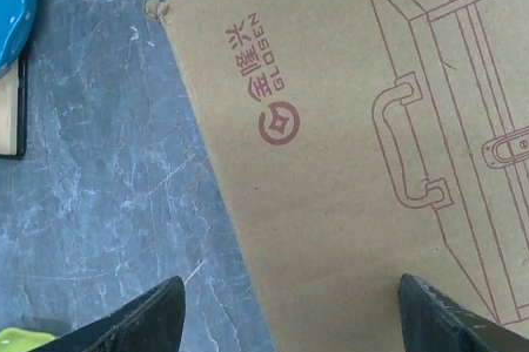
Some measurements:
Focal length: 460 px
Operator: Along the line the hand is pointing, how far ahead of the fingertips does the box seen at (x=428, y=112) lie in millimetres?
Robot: 43mm
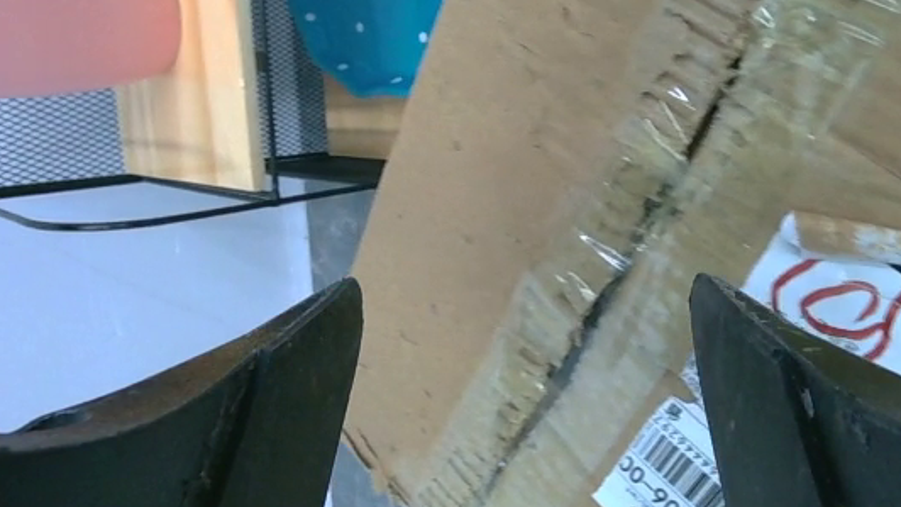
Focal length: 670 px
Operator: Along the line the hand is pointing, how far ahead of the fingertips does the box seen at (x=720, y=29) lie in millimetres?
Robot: 52mm
